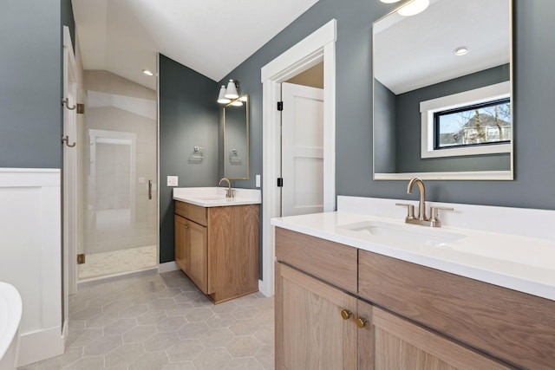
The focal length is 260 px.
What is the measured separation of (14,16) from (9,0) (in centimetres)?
9

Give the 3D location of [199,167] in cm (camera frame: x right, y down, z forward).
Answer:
(-97, -22, 329)

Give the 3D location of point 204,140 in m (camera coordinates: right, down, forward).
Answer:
(-0.92, -0.55, 3.31)

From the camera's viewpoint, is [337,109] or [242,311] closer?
[337,109]

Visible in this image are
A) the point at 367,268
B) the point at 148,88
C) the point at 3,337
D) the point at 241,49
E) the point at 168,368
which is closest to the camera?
the point at 3,337

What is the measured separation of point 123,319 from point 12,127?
1.48 meters

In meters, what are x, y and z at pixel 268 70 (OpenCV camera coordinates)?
(-0.08, -1.03, 2.37)

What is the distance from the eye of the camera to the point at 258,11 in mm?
2084

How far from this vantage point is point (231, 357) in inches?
61.7

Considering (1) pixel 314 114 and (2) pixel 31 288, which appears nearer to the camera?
(2) pixel 31 288

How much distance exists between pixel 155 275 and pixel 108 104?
2083mm

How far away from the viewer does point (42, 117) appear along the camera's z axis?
1576mm

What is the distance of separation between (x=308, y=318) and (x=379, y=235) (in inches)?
19.9

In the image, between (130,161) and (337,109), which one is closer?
(337,109)

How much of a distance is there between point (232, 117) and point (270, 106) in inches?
30.5

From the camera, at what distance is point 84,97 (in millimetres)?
2953

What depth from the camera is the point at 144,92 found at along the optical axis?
3.26 m

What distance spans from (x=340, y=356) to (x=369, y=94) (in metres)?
1.29

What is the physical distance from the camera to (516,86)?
97 cm

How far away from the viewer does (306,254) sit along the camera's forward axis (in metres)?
1.10

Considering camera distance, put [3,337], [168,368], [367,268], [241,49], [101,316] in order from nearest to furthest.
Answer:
1. [3,337]
2. [367,268]
3. [168,368]
4. [101,316]
5. [241,49]

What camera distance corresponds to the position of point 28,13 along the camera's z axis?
5.07ft

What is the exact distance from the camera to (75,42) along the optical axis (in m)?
2.46
